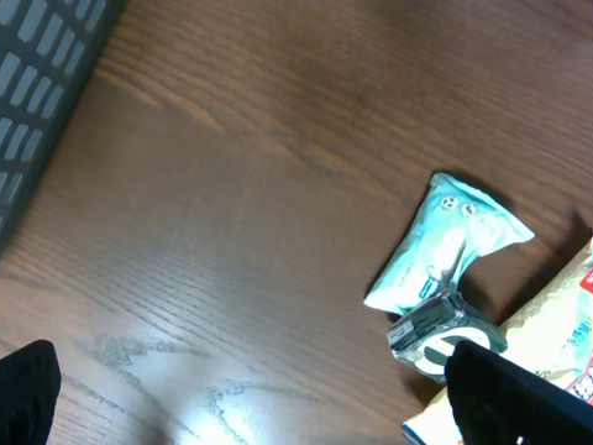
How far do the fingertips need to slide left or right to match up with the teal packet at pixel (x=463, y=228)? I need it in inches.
right 6.6in
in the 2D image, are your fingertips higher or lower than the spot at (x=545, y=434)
higher
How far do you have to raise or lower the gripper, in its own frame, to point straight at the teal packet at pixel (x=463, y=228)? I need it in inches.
down 2.7in
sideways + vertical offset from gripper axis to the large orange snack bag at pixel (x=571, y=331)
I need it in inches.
right 9.3in, then down 5.0in
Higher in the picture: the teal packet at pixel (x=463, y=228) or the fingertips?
the teal packet at pixel (x=463, y=228)
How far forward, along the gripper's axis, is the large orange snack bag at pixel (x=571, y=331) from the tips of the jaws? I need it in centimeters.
15.5cm
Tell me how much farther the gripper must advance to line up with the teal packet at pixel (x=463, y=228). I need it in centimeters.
20.7cm
